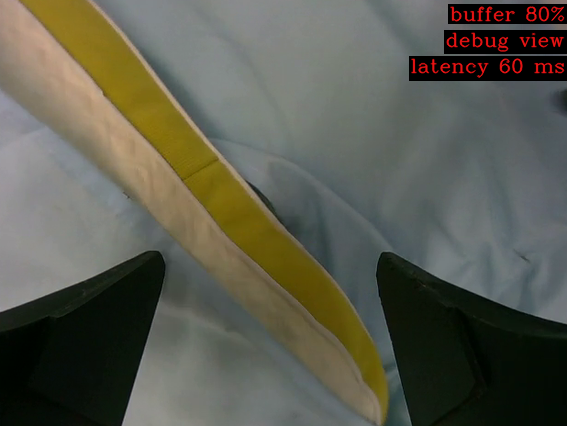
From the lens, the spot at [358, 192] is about 22 cm away.
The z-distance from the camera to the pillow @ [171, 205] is 15 cm.
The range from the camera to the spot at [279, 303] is 16 cm.
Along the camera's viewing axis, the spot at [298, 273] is 16 cm out.
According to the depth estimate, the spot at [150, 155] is 15 cm from the camera.
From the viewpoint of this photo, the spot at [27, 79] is 14 cm away.
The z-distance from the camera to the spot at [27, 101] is 14 cm.
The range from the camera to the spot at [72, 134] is 15 cm.
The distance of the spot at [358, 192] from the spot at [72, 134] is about 15 cm.
